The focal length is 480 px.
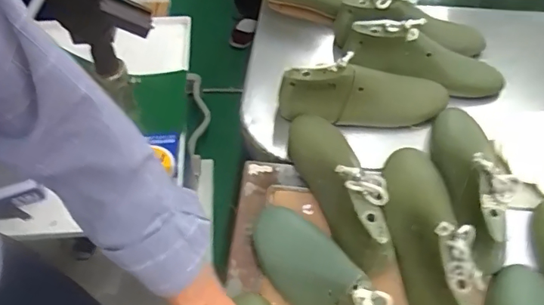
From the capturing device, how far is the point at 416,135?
2.343 feet

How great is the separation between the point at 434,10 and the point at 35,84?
79.7 centimetres

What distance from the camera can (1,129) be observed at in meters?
0.311

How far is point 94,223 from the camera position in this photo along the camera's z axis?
0.378 metres

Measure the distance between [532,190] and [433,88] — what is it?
19.9 centimetres

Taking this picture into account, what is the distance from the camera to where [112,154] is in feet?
1.099

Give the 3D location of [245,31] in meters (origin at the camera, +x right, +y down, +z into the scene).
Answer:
(-0.106, -0.495, 1.946)

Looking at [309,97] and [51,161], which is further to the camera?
[309,97]

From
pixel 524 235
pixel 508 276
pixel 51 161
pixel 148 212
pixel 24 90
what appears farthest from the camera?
pixel 524 235

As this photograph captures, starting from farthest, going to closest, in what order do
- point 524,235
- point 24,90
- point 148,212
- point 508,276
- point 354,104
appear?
point 354,104 > point 524,235 > point 508,276 > point 148,212 > point 24,90

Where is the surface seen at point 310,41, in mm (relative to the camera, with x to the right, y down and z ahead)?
(72, -205, 879)

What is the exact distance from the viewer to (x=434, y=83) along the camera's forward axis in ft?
2.389

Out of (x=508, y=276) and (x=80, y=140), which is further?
(x=508, y=276)

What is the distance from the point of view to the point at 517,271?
1.803 feet

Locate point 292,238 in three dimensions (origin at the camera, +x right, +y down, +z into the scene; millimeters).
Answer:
(24, 101, 558)

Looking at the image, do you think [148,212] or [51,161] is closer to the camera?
[51,161]

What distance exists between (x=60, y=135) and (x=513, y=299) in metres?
0.510

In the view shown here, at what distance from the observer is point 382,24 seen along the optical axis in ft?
2.437

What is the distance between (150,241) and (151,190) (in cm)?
4.6

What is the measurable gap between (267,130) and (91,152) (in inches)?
15.92

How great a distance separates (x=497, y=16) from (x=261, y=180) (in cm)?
58.1

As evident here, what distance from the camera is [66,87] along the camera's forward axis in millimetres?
307

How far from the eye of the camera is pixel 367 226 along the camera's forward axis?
1.736 feet
